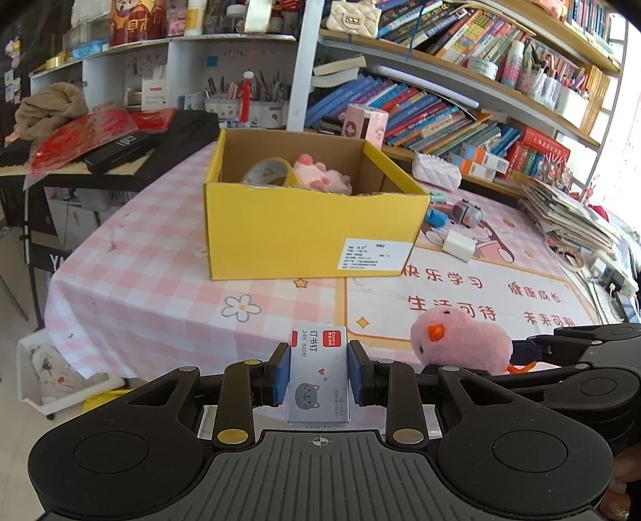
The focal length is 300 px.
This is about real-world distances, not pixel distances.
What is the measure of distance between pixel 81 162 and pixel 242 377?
736 millimetres

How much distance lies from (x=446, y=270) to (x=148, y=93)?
0.979 metres

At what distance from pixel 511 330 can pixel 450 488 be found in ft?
1.238

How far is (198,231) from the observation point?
384 mm

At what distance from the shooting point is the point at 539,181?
654 mm

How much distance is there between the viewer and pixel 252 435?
6.1 centimetres

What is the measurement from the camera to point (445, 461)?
49 mm

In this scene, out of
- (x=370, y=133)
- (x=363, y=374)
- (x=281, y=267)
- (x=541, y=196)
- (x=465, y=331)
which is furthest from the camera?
(x=541, y=196)

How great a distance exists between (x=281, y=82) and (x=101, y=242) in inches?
30.99

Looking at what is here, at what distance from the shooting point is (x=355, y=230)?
0.316 metres

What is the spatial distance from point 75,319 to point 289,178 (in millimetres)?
362

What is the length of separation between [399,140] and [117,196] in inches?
39.78

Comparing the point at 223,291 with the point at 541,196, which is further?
the point at 541,196

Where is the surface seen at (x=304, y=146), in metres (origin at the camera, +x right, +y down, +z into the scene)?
(-0.028, -0.206, 0.443)

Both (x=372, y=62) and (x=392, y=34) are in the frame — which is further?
(x=372, y=62)

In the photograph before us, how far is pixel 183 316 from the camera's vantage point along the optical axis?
0.274 m

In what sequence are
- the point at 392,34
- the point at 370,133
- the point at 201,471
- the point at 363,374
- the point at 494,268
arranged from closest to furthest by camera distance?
1. the point at 201,471
2. the point at 363,374
3. the point at 494,268
4. the point at 370,133
5. the point at 392,34

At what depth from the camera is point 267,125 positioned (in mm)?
835

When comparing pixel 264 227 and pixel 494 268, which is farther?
pixel 494 268

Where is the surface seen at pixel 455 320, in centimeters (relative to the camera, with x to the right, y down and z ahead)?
(8.7, 2.9, 18.1)

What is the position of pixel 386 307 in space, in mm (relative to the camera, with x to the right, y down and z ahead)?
(74, 35, 335)

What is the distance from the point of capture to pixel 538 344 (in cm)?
17.7

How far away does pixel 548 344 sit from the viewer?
0.171 m
